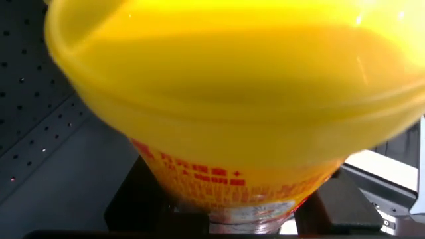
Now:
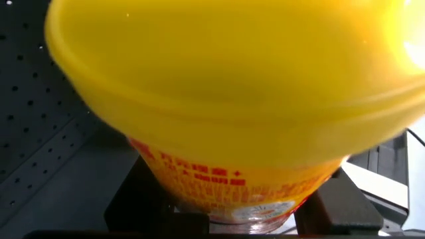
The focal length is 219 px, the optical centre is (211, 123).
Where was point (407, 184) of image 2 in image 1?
[418, 167]
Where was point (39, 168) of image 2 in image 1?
[37, 147]
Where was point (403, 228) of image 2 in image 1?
[411, 212]
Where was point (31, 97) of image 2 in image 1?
[22, 74]
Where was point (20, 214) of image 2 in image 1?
[20, 190]
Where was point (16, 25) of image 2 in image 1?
out of view
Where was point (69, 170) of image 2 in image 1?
[66, 149]
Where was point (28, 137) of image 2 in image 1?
[23, 115]
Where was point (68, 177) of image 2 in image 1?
[65, 156]
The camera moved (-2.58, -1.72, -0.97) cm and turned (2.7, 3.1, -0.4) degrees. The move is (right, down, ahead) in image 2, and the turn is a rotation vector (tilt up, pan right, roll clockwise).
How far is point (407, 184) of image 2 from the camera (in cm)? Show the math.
Match in image 1: (418, 167)
Lens distortion: small
Corrected for the turn = (418, 167) rotated by (-2.7, -3.1, 0.4) degrees = (398, 177)
Shift in x = 398 − 407 = -9 px, too small to triangulate
Estimated depth ≈ 43.9 cm
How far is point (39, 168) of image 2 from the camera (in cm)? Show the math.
Match in image 1: (37, 147)
Lens distortion: small
Corrected for the turn = (37, 147) rotated by (-2.7, -3.1, 0.4) degrees = (15, 158)
Shift in x = 15 − 39 = -24 px
Pixels from centre = 15 − 211 = -196 px
Depth = (focal length × move right − pixels from centre × move ahead) / shift = (219 × (-2.58) − (-196) × (-0.97)) / (-24) = (-565.02 − 190.12) / (-24) = -755.14 / (-24) = 31.5 cm
